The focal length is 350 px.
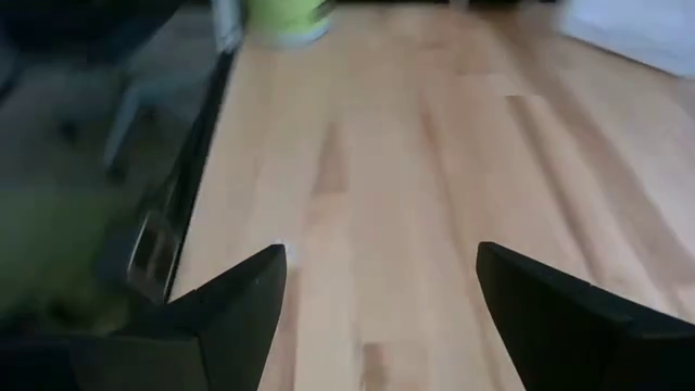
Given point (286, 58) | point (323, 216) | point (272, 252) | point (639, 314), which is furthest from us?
point (286, 58)

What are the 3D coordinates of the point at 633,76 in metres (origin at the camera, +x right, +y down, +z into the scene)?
(0.338, -0.143, 0.421)

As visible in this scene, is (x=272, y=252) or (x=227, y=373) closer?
(x=227, y=373)

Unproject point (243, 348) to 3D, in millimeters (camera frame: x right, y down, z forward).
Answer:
(-23, 32, 74)

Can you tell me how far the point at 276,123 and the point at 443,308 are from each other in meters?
0.246

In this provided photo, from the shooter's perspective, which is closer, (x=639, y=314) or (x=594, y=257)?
(x=639, y=314)

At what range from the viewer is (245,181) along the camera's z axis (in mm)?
324

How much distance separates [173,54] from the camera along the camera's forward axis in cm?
45.8

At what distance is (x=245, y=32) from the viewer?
1.568 feet

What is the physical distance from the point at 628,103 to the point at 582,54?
98 millimetres

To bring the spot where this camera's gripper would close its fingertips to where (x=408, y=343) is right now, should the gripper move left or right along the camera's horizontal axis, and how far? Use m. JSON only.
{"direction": "right", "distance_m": 0.027}

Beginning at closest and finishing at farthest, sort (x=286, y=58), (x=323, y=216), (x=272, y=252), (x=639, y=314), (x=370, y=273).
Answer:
(x=639, y=314)
(x=272, y=252)
(x=370, y=273)
(x=323, y=216)
(x=286, y=58)

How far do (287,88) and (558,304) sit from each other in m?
0.384

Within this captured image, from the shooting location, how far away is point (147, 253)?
9.20 inches

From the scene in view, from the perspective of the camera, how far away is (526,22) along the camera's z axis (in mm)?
498

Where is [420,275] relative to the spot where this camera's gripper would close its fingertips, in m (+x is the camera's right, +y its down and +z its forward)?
(0.040, 0.043, 0.160)

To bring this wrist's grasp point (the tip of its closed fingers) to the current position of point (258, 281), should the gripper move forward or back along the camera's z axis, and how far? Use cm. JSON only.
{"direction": "back", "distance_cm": 2.7}

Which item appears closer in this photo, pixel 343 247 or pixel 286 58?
pixel 343 247

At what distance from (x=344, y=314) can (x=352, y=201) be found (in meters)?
0.099

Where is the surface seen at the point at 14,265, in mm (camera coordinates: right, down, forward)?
(-292, 61, 299)

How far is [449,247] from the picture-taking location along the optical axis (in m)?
0.284

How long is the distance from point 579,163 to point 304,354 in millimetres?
303

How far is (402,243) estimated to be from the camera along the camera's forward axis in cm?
28.6

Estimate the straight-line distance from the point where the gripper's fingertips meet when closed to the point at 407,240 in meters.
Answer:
0.182

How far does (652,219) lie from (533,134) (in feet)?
0.414

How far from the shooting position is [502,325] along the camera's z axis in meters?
0.093

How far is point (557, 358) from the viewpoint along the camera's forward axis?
2.83 inches
